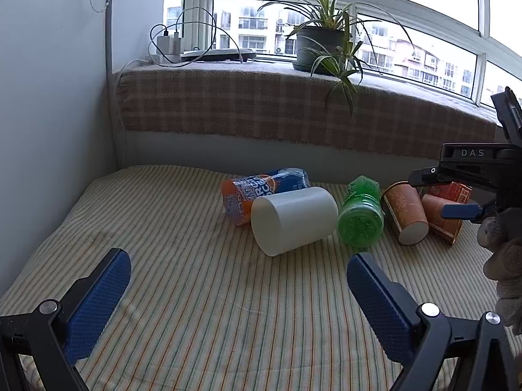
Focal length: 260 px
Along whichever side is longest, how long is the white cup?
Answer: 4.4 in
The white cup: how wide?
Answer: 2.6 in
